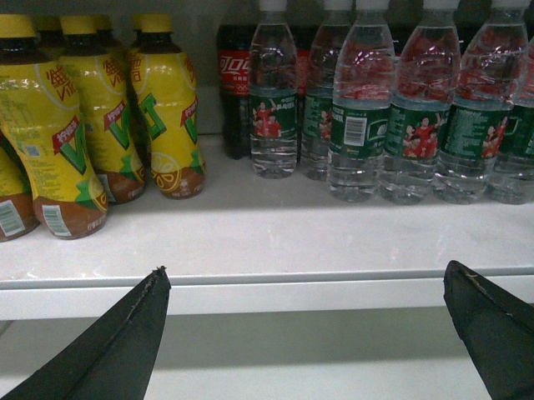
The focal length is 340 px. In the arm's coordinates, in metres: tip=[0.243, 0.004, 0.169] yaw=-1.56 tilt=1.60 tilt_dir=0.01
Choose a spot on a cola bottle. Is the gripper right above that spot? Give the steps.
Cola bottle: at (234, 83)
Going straight down, the gripper lands: below the image
Gap right in the image ≈ -0.060 m
Gap up in the image ≈ 0.407 m
Image right, in the arm's axes = (cos(yaw), sin(yaw)) = (cos(-1.56), sin(-1.56)) = (0.011, -1.000)
Image up, in the arm's axes = (-sin(yaw), cos(yaw)) = (1.000, 0.011)
Move = gap right × image right + gap up × image up = -0.060 × (0.011, -1.000) + 0.407 × (1.000, 0.011) = (0.406, 0.064) m
New position = tip + move = (0.243, 0.004) + (0.406, 0.064) = (0.649, 0.068) m
Distance to move = √(0.406² + 0.064²) = 0.411 m
Lined up (within 0.02 m)? 0.411 ≥ 0.02, so no
